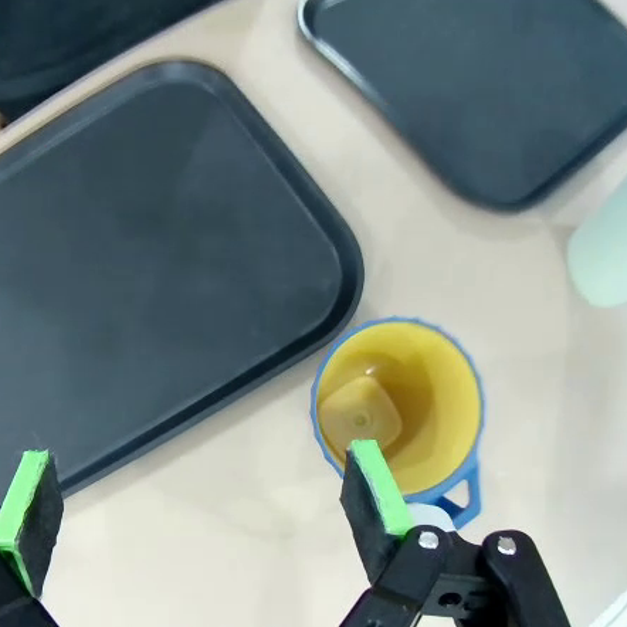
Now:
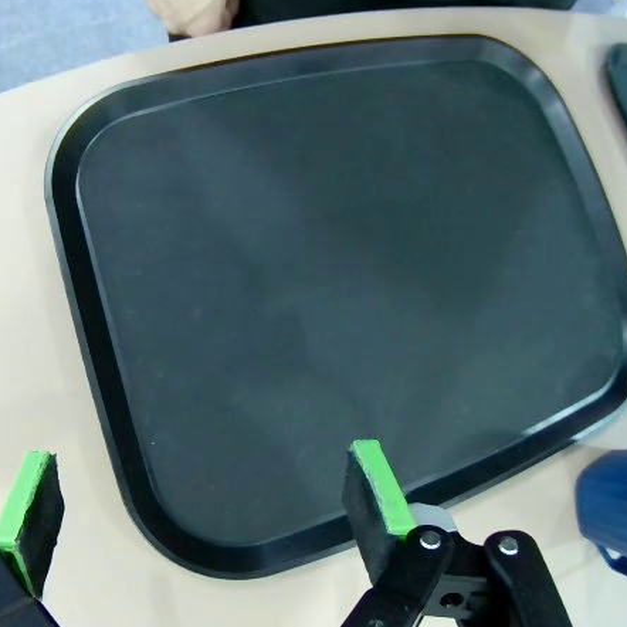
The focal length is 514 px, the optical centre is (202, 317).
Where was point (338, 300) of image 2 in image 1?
[44, 324]
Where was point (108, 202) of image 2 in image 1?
out of view
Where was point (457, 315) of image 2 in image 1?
[137, 307]
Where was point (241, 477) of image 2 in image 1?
[4, 459]
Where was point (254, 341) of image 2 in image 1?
out of view
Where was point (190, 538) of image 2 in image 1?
out of view
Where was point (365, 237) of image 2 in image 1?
[58, 274]
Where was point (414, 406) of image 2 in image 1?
[112, 386]
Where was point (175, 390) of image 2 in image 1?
out of view
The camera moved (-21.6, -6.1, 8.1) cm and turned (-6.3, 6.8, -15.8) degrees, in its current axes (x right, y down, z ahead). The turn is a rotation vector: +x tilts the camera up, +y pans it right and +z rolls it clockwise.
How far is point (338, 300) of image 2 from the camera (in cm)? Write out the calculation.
Same point in image 1: (44, 324)
Lens distortion: small
Without the rotation = (44, 324) rotated by (6.3, -6.8, 15.8) degrees = (-14, 213)
Parallax in x = -14 - 338 = -352 px
Pixels from centre = -14 - 202 = -216 px
Depth = (focal length * move right - pixels from centre * move ahead) / parallax = (514 * (-21.6) - (-216) * 8.1) / (-352) = (-11102.4 - (-1749.6)) / (-352) = -9352.8 / (-352) = 26.6 cm
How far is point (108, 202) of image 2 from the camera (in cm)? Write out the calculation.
Same point in image 1: out of view, so can't triangulate
Depth ~ 26.0 cm
